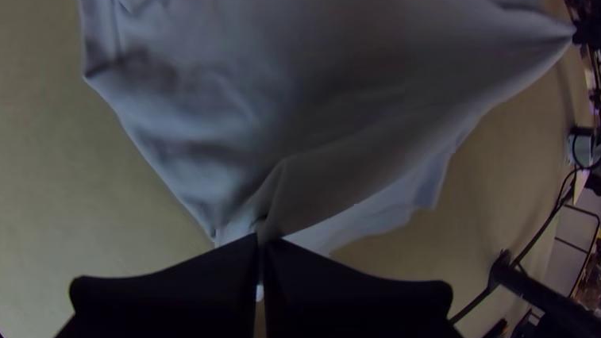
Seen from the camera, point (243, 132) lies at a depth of 6 inches.
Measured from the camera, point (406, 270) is 9 inches away.
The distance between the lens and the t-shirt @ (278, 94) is 6 inches.
